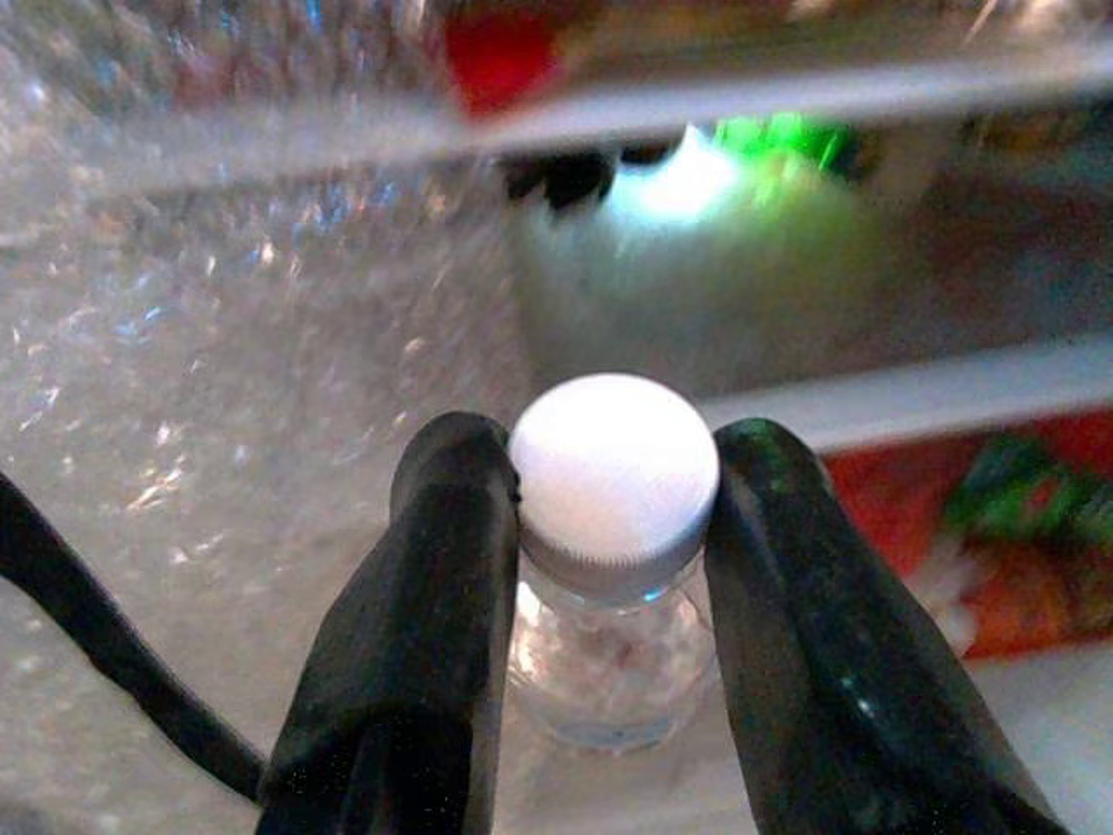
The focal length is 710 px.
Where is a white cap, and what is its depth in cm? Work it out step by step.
Pixel: (613, 453)
Opposite edges: (601, 374), (634, 596)
Size in the image = sqrt((634 - 601)^2 + (596 - 374)^2) = 224 px
True size: about 3.0 cm
Depth = focal length * true size / size in the image = 710 * 3.0 / 224 = 9.5 cm
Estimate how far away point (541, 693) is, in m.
0.121
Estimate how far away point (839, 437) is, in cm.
29.9
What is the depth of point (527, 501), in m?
0.089
